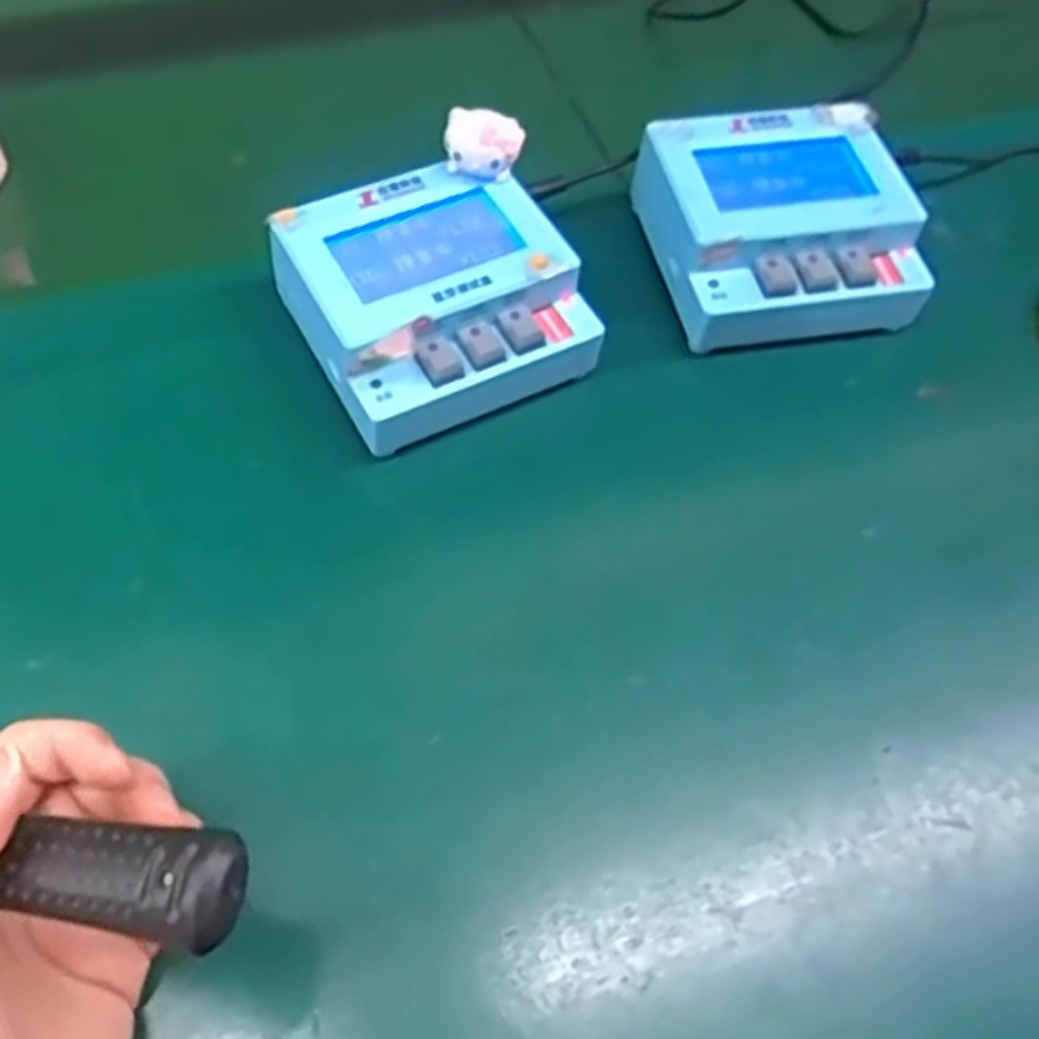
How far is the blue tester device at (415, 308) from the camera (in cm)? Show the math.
Edges: (307, 344), (565, 238)
Real span ≈ 11.2 cm
Apparent span = √((565 − 307)² + (344 − 238)²) = 279 px
Focal length ≈ 1040 px
Depth = focal length × real span / apparent span = 1040 × 11.2 / 279 = 41.7 cm
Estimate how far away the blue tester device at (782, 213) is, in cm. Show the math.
Edges: (634, 213), (926, 213)
Real span ≈ 12.8 cm
Apparent span = 926 − 634 = 292 px
Depth = focal length × real span / apparent span = 1040 × 12.8 / 292 = 45.6 cm
